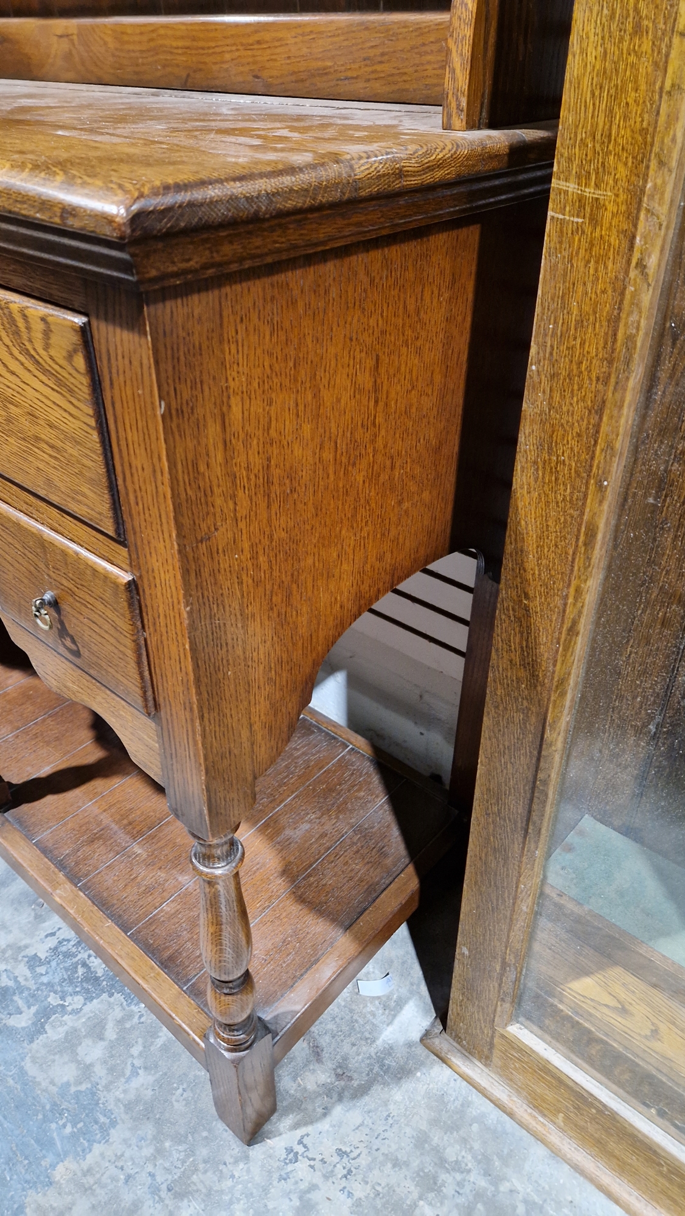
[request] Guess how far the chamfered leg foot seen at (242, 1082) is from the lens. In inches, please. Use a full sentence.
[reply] The chamfered leg foot seen at (242, 1082) appears at a camera distance of 39.8 in.
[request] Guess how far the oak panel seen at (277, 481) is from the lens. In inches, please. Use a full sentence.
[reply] The oak panel seen at (277, 481) appears at a camera distance of 28.2 in.
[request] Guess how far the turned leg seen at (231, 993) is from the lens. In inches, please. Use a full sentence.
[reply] The turned leg seen at (231, 993) appears at a camera distance of 37.0 in.
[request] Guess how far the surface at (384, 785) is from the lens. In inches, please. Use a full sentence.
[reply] The surface at (384, 785) appears at a camera distance of 52.4 in.
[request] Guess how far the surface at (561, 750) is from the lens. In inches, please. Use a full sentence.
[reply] The surface at (561, 750) appears at a camera distance of 34.9 in.
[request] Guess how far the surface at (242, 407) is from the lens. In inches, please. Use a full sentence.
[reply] The surface at (242, 407) appears at a camera distance of 26.4 in.
